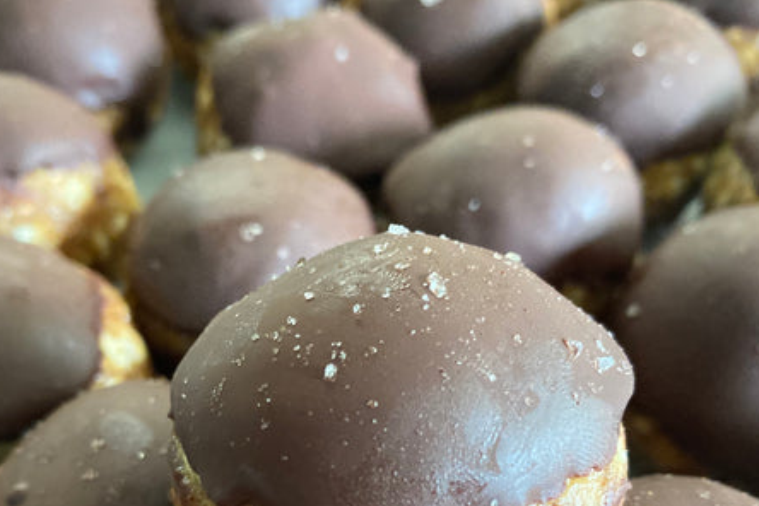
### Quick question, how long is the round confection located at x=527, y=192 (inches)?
Somewhere around 1.2in.

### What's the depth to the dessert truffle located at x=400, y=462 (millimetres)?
Looks like 134mm.

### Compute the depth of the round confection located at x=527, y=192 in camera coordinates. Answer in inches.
Roughly 7.5in from the viewpoint.

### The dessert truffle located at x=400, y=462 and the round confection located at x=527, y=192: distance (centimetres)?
Around 6.7cm.

